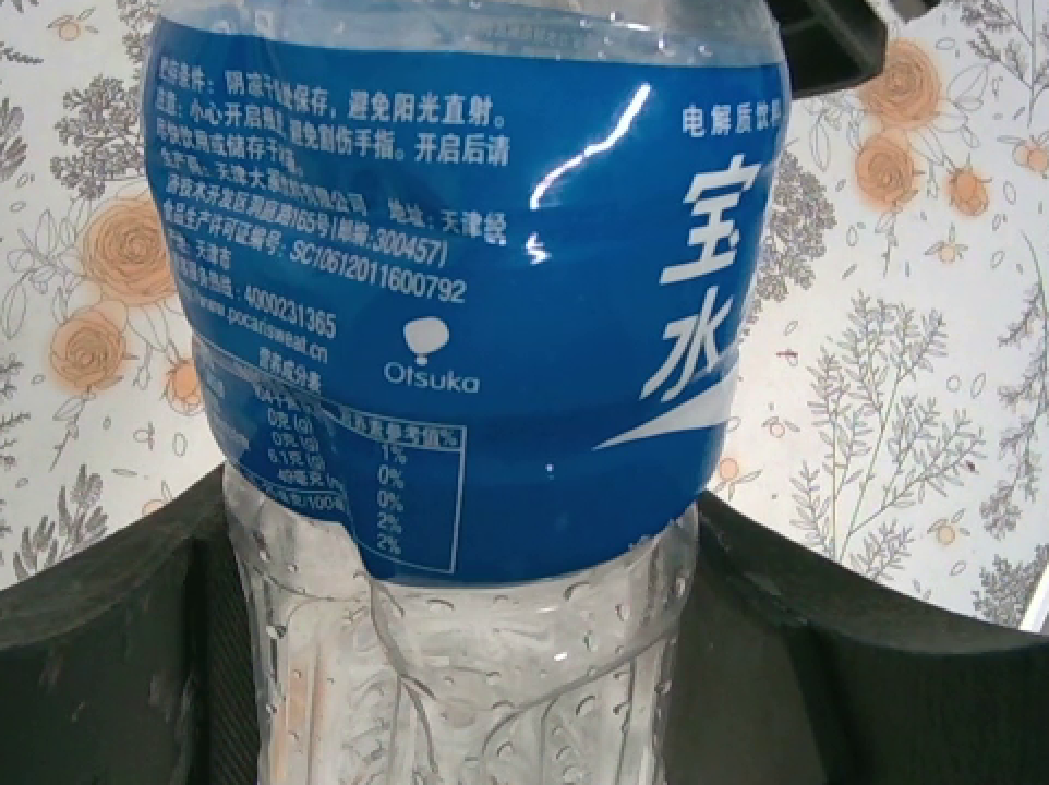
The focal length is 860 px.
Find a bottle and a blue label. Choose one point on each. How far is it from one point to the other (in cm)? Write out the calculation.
Bottle: at (465, 94), depth ≈ 6.0 cm
Blue label: at (465, 269), depth ≈ 6.4 cm
Difference across the image ≈ 1.2 cm
Depth difference = 6.4 - 6.0 = 0.4 cm
Straight-line distance = √(difference across the image² + depth difference²) = √(1.2² + 0.4²) = 1.3 cm
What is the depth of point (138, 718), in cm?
7.8
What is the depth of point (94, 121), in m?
0.326
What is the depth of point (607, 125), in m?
0.061
